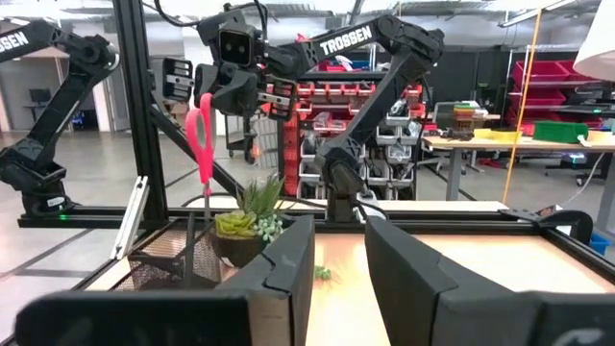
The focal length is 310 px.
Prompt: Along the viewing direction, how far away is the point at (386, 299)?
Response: Roughly 8.3 cm.

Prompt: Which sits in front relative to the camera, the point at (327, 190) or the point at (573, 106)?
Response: The point at (327, 190).

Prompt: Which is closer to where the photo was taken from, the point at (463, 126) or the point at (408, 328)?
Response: The point at (408, 328).

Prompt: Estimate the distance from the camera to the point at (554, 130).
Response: Roughly 206.6 cm.

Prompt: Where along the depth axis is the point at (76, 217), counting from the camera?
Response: Roughly 61.3 cm.

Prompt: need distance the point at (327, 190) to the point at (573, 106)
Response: Roughly 437.6 cm.

